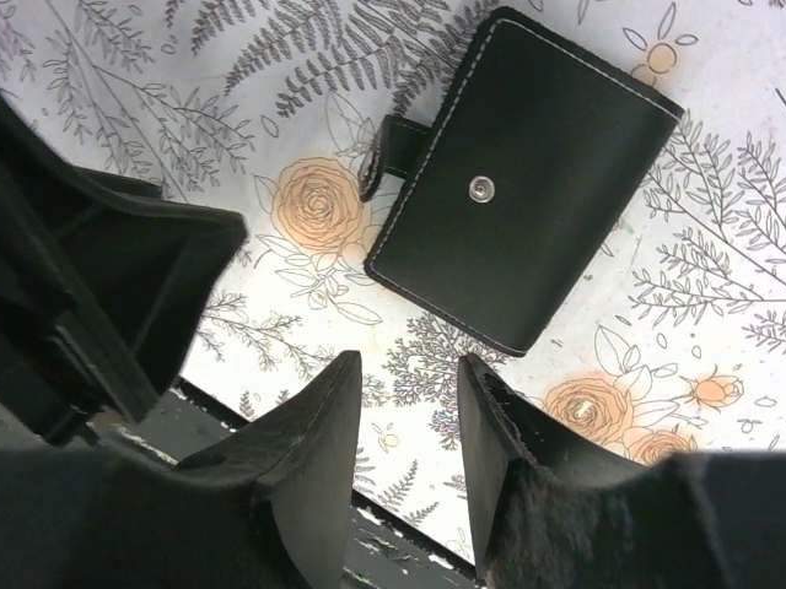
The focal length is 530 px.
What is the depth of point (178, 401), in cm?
26.2
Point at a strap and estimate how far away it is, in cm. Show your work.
Pixel: (400, 138)
Endpoints: (368, 200), (410, 120)
Apparent size = √((410 - 368)² + (200 - 120)²) = 90 px
Physical size ≈ 3.4 cm
Distance = focal length × physical size / apparent size = 530 × 3.4 / 90 = 20.0 cm
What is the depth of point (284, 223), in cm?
22.0
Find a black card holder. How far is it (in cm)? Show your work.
Pixel: (523, 168)
Endpoints: (418, 304), (577, 47)
Apparent size = √((577 - 418)² + (304 - 47)²) = 302 px
Physical size ≈ 10.4 cm
Distance = focal length × physical size / apparent size = 530 × 10.4 / 302 = 18.3 cm
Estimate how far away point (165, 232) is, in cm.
15.9
